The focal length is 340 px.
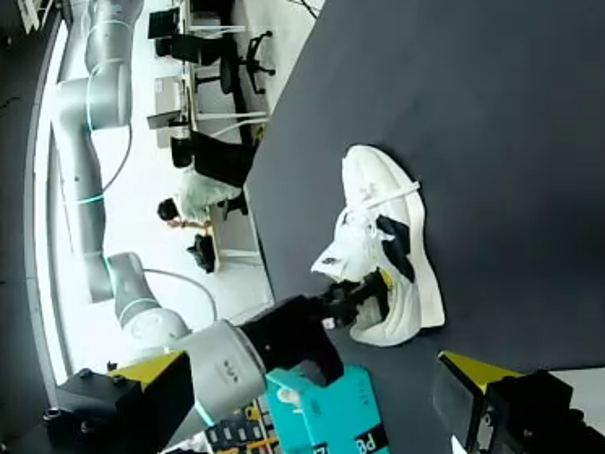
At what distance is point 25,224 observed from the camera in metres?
2.54

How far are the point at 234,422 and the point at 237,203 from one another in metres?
1.95

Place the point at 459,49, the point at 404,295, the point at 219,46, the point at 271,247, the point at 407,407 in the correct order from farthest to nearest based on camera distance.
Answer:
1. the point at 219,46
2. the point at 271,247
3. the point at 407,407
4. the point at 404,295
5. the point at 459,49

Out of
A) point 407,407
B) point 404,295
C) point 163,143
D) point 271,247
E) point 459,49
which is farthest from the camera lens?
point 163,143

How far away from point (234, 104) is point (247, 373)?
13.941 feet

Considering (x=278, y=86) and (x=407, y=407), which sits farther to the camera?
(x=278, y=86)

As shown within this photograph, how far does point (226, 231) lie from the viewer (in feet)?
10.40

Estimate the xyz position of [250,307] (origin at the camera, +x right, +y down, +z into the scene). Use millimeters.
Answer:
(-538, 827, 3445)

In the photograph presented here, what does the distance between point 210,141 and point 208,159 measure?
0.577ft

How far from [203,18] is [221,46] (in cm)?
207.5

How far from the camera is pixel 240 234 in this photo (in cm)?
323.6

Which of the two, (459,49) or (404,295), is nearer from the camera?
(459,49)

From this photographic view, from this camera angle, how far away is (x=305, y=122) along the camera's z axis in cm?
74.1

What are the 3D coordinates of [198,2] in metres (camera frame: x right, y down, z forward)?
(-1.584, -3.363, 4.171)

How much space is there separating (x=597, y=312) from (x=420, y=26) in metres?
0.39

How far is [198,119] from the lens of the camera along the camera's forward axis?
3.43 metres

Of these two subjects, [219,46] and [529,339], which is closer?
[529,339]

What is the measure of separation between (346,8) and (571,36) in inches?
16.07

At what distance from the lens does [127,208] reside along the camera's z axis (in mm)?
3320

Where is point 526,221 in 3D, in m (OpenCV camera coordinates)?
(0.224, -0.006, 0.291)

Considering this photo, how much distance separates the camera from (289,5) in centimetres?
254.2

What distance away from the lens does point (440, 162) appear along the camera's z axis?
1.293 ft

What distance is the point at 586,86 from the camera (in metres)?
0.20
